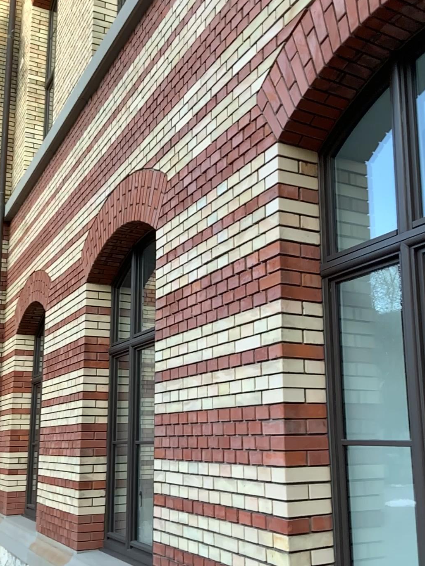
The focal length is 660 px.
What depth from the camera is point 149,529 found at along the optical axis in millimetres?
4276

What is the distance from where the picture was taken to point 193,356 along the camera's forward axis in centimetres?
381

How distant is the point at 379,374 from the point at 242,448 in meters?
0.79

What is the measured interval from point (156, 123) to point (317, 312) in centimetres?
239

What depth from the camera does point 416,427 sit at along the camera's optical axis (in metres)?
2.47

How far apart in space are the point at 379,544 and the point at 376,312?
1148mm

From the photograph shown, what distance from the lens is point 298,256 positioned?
3.09 m

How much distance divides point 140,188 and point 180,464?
7.09 feet

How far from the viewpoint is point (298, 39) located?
3.13 metres

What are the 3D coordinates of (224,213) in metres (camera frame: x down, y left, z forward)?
(-0.38, -0.07, 3.64)

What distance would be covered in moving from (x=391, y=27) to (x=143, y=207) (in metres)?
2.58

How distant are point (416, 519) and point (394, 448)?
0.74m

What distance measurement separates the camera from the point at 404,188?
10.5ft

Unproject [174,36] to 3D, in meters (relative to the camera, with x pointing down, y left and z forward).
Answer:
(-1.71, 0.26, 4.64)

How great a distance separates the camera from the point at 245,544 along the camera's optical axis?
10.2 ft

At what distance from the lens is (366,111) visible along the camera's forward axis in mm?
3113

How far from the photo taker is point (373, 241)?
9.84 feet

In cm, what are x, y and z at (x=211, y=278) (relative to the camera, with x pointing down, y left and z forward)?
(-2, 0, 369)
